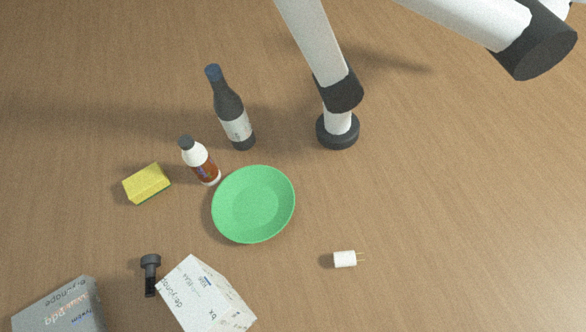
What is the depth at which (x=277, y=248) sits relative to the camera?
0.63 metres

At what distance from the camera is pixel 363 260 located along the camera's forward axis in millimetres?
585

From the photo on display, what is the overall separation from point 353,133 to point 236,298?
41.4 cm

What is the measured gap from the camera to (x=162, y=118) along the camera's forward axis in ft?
2.80

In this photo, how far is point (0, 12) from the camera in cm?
125.4

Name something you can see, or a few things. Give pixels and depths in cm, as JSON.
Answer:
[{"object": "bolt", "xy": [150, 272], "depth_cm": 61.1}, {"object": "plate", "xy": [253, 204], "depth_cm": 68.5}, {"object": "bottle", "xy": [230, 110], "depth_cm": 64.4}, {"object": "plug", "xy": [345, 259], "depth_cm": 58.0}]

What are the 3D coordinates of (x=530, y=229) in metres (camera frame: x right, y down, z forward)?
(0.443, 0.118, 0.593)

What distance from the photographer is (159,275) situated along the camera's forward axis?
2.083 ft

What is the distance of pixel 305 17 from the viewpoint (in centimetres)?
44.9

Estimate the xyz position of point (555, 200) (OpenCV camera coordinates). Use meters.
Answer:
(0.507, 0.067, 0.613)

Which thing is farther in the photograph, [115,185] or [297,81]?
[297,81]

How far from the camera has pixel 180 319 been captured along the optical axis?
43.1 cm

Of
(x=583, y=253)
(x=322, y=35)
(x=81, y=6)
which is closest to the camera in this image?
(x=322, y=35)

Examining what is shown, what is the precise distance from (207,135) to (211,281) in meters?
0.44

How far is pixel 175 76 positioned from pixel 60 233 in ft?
1.64

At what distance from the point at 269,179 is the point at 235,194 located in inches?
3.20

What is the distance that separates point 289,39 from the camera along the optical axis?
953mm

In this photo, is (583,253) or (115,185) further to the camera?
(115,185)
